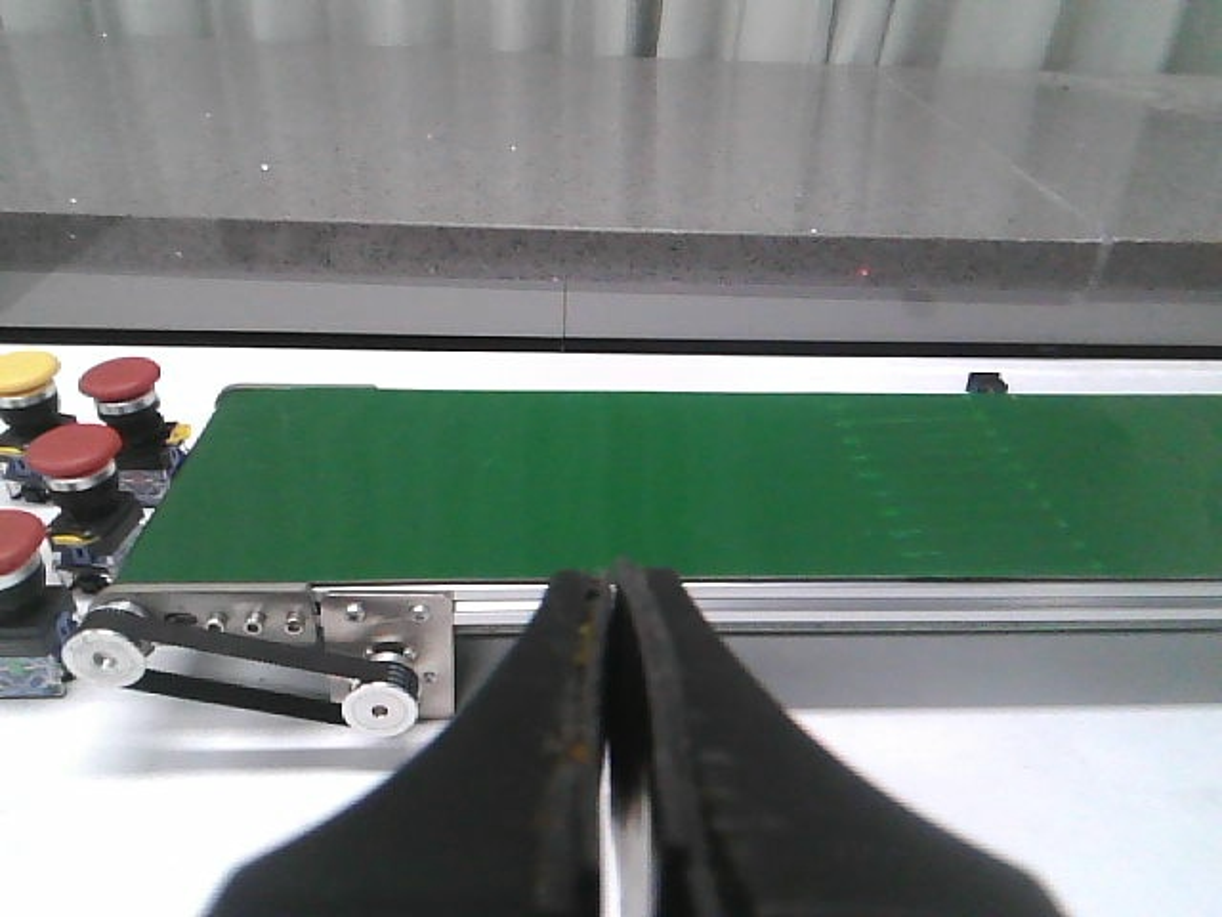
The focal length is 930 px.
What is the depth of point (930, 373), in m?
0.669
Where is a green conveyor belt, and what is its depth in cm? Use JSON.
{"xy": [308, 486], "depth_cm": 41.0}
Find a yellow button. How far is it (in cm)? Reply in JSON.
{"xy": [27, 371], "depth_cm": 47.8}
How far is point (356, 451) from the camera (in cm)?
43.5
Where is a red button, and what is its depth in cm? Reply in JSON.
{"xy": [128, 377], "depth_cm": 47.5}
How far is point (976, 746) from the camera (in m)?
0.392
